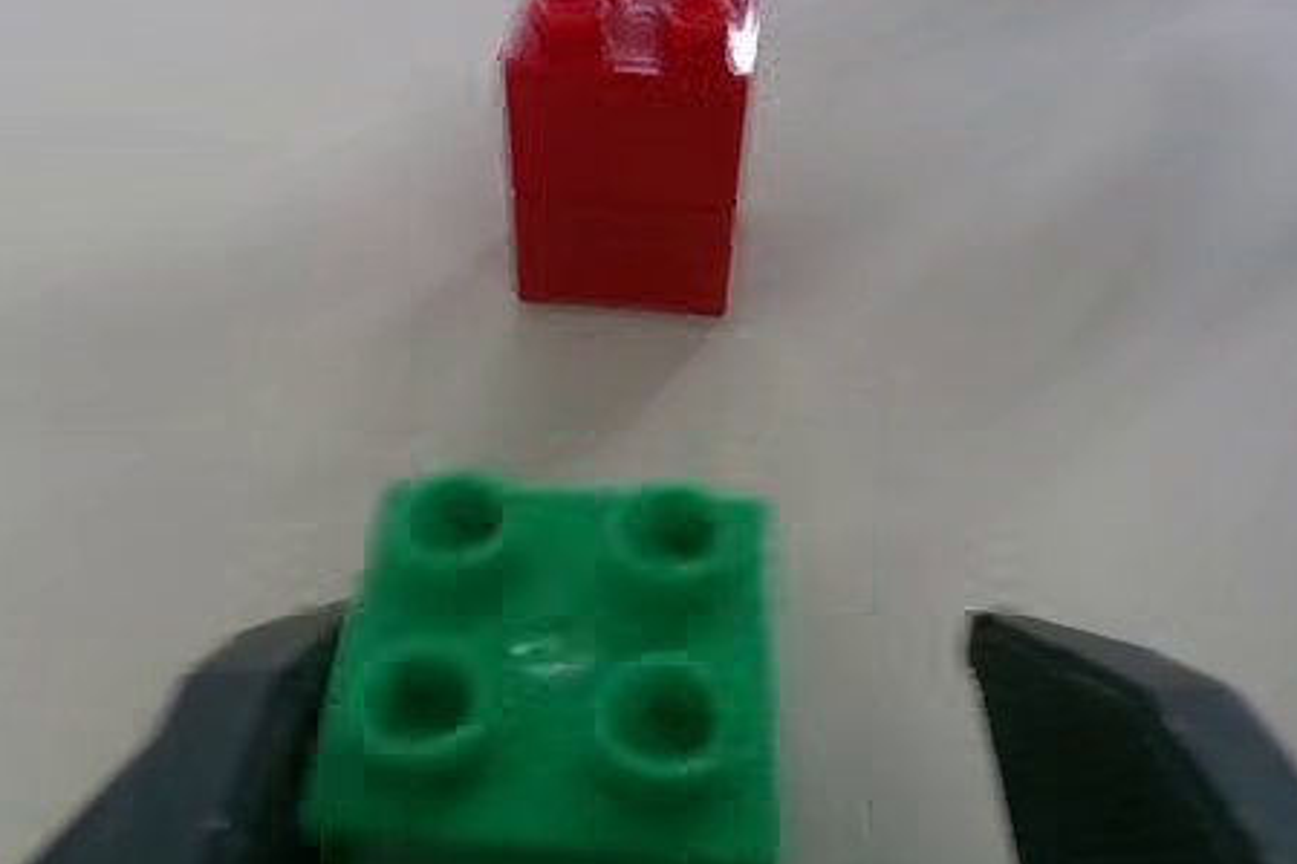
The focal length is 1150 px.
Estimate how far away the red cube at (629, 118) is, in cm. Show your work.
Physical span ≈ 3.2 cm
Opposite edges: (505, 110), (745, 127)
Apparent span = sqrt((745 - 505)^2 + (127 - 110)^2) = 241 px
Depth = focal length * physical span / apparent span = 1150 * 3.2 / 241 = 15.3 cm
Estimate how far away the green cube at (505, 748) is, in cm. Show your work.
Physical span ≈ 3.0 cm
Opposite edges: (322, 734), (776, 771)
Apparent span = sqrt((776 - 322)^2 + (771 - 734)^2) = 456 px
Depth = focal length * physical span / apparent span = 1150 * 3.0 / 456 = 7.6 cm
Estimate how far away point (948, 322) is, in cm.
16.4
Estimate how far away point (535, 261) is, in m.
0.165
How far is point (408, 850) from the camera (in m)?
0.074
